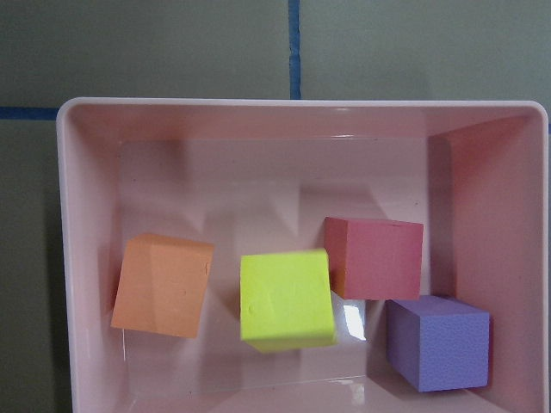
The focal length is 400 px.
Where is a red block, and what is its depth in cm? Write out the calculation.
Location: (374, 253)
Edges: (371, 299), (374, 219)
Size in the image = √((374 − 371)² + (299 − 219)²) = 80 px
Physical size ≈ 6.1 cm
Distance = focal length × physical size ÷ size in the image = 400 × 6.1 ÷ 80 = 30.5 cm
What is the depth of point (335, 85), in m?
0.364
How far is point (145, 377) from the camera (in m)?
0.344
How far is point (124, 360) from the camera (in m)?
0.336
